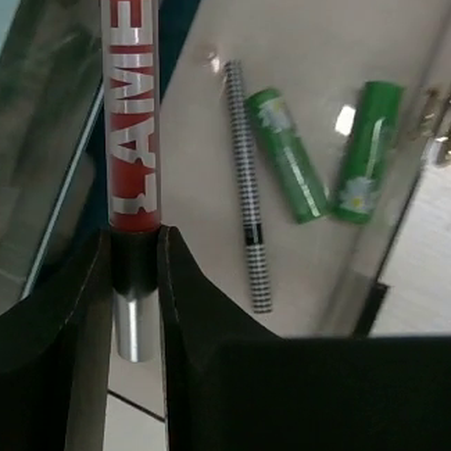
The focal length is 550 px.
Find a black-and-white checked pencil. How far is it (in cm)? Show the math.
Pixel: (242, 133)
Opposite edges: (233, 62), (262, 312)
Size in pixels = sqrt((262 - 233)**2 + (312 - 62)**2) = 252 px
Physical size ~ 13.3 cm
Distance = focal length * physical size / size in pixels = 550 * 13.3 / 252 = 29.0 cm
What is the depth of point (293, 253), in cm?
28.1
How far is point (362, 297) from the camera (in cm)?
27.1
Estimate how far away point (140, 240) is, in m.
0.138
